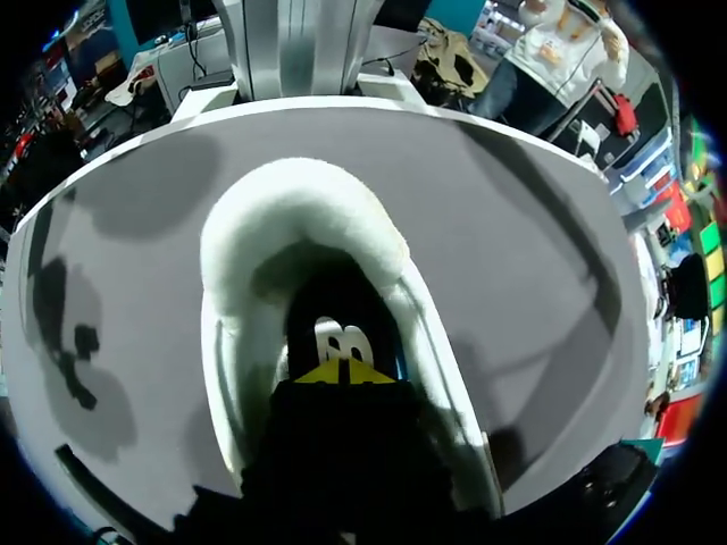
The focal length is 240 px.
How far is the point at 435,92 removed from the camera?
1279 millimetres

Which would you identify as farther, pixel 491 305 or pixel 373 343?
pixel 491 305

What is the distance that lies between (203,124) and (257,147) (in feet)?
0.320

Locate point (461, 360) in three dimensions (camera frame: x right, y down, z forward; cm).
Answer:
(7.9, 6.6, 15.4)

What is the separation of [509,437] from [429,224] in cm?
20.2

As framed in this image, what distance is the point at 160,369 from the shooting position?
0.120 metres

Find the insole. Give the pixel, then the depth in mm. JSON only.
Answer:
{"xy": [336, 336], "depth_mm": 113}

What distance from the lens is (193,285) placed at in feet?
0.475

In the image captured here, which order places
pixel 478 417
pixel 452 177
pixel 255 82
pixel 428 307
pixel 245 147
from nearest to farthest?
1. pixel 428 307
2. pixel 478 417
3. pixel 245 147
4. pixel 452 177
5. pixel 255 82

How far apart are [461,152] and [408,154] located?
0.245 feet

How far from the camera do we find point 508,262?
0.189 metres

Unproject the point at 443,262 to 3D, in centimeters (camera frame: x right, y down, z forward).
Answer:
(7.0, -0.6, 17.8)

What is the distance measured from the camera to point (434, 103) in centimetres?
136.7

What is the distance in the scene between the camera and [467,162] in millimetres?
226

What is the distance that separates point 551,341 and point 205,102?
3.167 feet

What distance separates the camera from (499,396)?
14.7cm

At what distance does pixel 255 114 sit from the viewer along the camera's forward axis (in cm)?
21.2

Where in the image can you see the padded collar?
[306,210]
